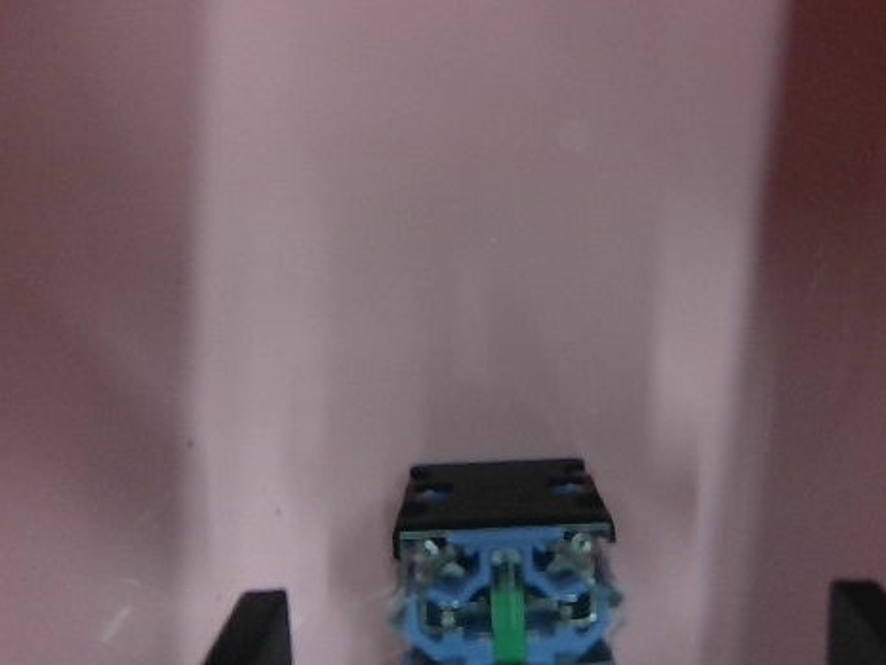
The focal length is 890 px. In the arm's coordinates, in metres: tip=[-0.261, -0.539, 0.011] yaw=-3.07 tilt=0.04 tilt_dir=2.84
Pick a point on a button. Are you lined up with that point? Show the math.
Button: at (503, 608)
Spot straight below the gripper: (553, 605)
Offset right in the image ≈ -0.010 m
Offset up in the image ≈ 0.012 m
Image right, in the arm's axes = (cos(yaw), sin(yaw)) = (cos(-3.07), sin(-3.07)) = (-0.997, -0.072)
Image up, in the arm's axes = (-sin(yaw), cos(yaw)) = (0.072, -0.997)
Move = offset right * image right + offset up * image up = -0.010 * (-0.997, -0.072) + 0.012 * (0.072, -0.997) = (0.011, -0.011) m
Goal = tip + move = (-0.261, -0.539) + (0.011, -0.011) = (-0.250, -0.550) m
Length of the move = sqrt(0.011^2 + (-0.011)^2) = 0.016 m
Lined up (within 0.02 m)? 0.016 < 0.02, so yes
